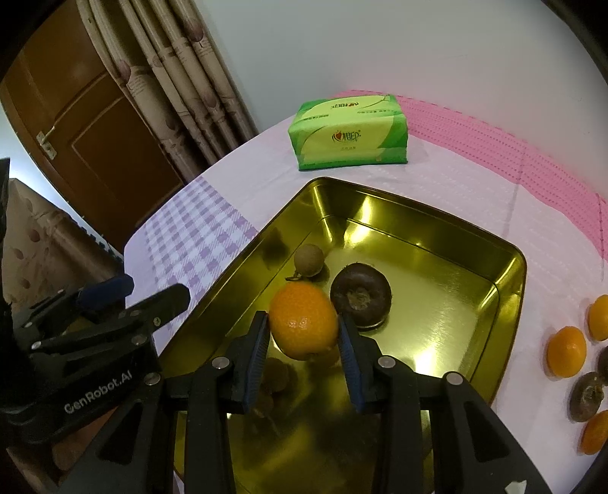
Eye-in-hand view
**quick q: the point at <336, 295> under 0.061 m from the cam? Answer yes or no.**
no

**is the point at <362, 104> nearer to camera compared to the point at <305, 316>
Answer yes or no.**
no

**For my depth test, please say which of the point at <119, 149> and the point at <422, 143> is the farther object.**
The point at <119, 149> is the farther one.

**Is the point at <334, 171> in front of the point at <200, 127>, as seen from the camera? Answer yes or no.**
yes

